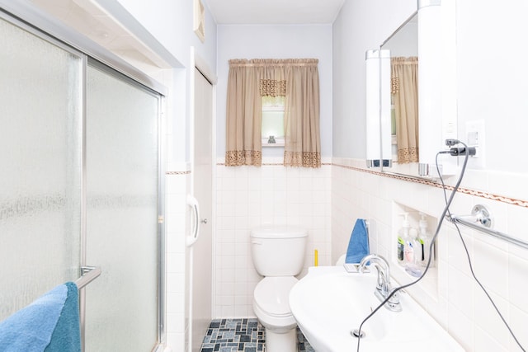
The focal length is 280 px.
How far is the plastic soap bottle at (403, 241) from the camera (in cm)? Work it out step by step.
Edge pixels: (404, 213), (404, 264)
Real span ≈ 22.1 cm
Apparent span = 264 - 213 = 51 px
Depth = focal length × real span / apparent span = 280 × 22.1 / 51 = 121.3 cm
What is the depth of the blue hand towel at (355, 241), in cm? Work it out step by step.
Edge pixels: (363, 218), (355, 264)
Real span ≈ 25.0 cm
Apparent span = √((363 - 355)² + (264 - 218)²) = 47 px
Depth = focal length × real span / apparent span = 280 × 25.0 / 47 = 148.9 cm
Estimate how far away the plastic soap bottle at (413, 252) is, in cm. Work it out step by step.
Edge pixels: (412, 228), (413, 276)
Real span ≈ 20.2 cm
Apparent span = √((413 - 412)² + (276 - 228)²) = 48 px
Depth = focal length × real span / apparent span = 280 × 20.2 / 48 = 117.8 cm
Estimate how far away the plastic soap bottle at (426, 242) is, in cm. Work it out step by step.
Edge pixels: (426, 214), (431, 266)
Real span ≈ 20.8 cm
Apparent span = √((431 - 426)² + (266 - 214)²) = 52 px
Depth = focal length × real span / apparent span = 280 × 20.8 / 52 = 112.0 cm
